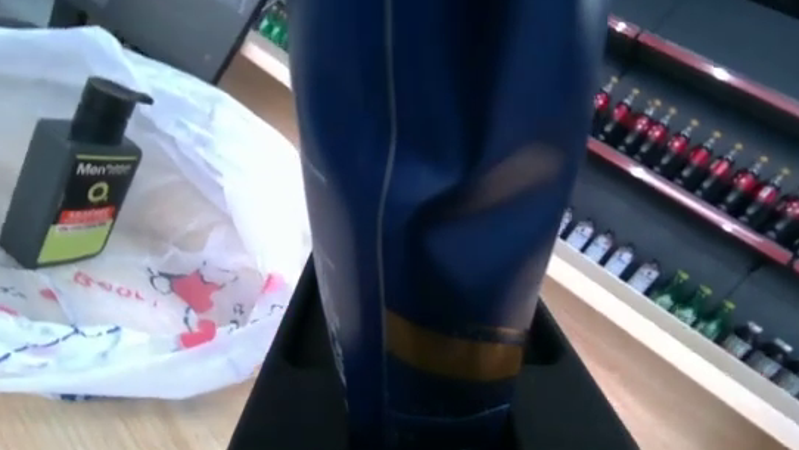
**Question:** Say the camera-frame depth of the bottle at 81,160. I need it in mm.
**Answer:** Estimated at 320 millimetres.

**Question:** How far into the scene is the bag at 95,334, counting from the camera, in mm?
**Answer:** Around 261 millimetres.

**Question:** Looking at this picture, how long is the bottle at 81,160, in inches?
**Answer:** I make the bottle at 81,160 about 5.6 inches.

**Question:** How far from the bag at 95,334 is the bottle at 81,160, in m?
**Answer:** Straight line: 0.127 metres.

